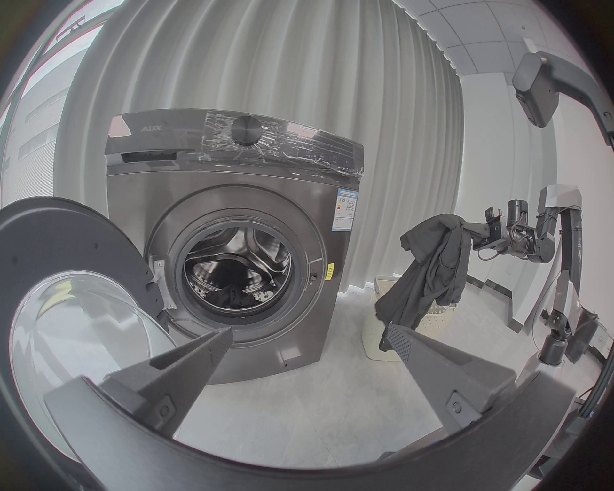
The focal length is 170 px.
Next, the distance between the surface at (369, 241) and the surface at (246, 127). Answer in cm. 107.5 centimetres
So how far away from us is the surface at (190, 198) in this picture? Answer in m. 0.273 metres
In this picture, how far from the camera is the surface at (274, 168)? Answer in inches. 12.3 inches
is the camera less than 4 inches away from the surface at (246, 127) no
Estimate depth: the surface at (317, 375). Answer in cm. 58.5 centimetres
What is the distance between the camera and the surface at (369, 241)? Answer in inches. 45.3 inches
